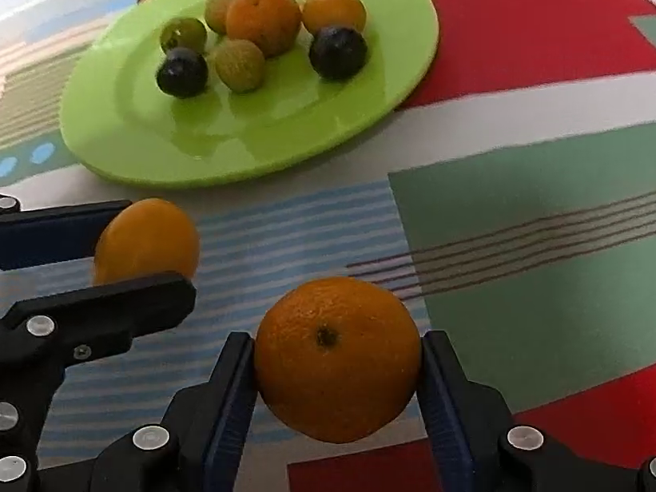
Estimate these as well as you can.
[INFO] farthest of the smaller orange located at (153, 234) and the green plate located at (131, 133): green plate
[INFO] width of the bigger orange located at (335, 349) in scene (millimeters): 38
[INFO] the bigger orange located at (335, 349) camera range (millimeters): 103
